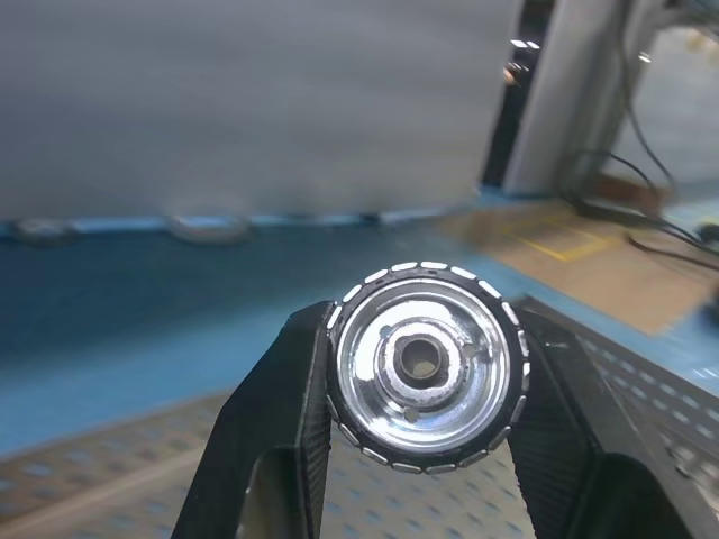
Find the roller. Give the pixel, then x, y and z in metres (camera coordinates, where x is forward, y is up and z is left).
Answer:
(427, 365), at (0.085, -0.018, -0.013)

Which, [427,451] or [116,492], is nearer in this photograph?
[427,451]

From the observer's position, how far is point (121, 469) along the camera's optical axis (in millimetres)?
219

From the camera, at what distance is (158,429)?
22.7 centimetres

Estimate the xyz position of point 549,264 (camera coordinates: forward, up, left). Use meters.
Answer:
(0.595, 0.010, -0.256)

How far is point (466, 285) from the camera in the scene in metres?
0.09

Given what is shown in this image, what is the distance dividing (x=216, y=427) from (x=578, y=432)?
0.175 ft

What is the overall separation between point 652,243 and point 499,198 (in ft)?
0.90

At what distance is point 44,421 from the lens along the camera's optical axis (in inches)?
9.51

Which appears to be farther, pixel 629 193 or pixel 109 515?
pixel 629 193

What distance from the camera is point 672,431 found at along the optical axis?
1.032 ft

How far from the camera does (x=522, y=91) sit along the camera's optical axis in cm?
83.4

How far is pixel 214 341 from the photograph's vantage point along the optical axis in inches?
13.06

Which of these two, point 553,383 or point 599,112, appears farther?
point 599,112

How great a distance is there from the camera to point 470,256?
0.58 meters

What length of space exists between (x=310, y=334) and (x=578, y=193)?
94.6cm

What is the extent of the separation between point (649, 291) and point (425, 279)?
0.60 metres

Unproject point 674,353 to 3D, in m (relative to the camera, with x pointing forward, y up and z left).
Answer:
(0.423, -0.078, -0.303)
